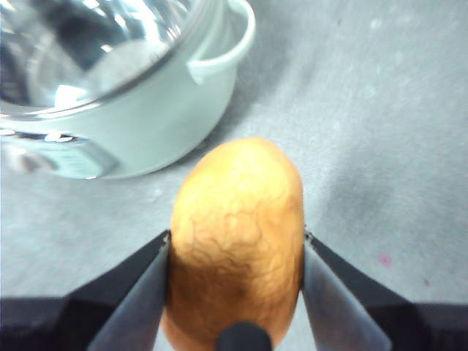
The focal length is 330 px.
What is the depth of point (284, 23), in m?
0.402
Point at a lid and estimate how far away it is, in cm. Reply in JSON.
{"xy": [70, 51], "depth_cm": 36.9}
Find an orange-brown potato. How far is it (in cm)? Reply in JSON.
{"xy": [238, 223], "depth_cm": 9.8}
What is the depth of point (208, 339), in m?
0.100
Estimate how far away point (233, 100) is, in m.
0.373
